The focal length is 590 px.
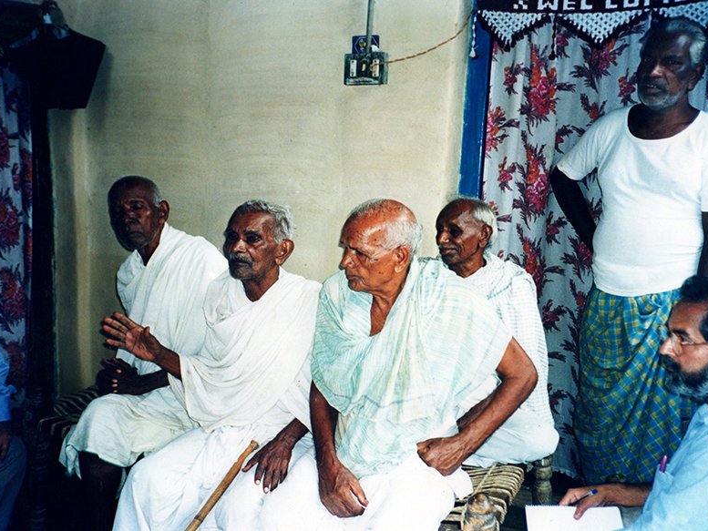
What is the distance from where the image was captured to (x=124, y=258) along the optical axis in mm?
4445

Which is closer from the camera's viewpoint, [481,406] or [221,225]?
[481,406]

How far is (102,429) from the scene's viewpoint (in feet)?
9.07

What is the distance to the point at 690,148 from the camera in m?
2.55

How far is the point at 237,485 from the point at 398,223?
125 centimetres

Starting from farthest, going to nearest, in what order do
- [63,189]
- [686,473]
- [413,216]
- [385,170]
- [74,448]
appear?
[63,189]
[385,170]
[74,448]
[413,216]
[686,473]

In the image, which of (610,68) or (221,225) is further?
(221,225)

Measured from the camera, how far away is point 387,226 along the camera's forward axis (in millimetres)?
2310

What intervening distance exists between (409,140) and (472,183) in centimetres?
45

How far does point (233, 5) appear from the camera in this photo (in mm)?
3886

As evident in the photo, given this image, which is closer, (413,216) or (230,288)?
(413,216)

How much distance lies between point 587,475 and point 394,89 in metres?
2.39

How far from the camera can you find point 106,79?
172 inches

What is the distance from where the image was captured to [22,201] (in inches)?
152

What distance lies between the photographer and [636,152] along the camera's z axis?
8.88 feet

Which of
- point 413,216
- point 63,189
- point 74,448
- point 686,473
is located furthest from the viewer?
point 63,189

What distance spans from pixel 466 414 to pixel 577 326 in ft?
3.88

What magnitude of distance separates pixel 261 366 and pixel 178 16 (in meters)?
2.66

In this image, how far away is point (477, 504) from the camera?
7.63 feet

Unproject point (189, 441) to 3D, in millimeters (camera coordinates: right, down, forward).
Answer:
(-740, 795, 2673)

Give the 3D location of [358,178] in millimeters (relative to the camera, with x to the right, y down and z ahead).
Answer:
(29, -543, 3649)

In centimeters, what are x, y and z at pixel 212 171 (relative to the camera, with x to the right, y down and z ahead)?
(-98, -65, 411)

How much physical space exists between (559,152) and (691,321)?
1.70 m
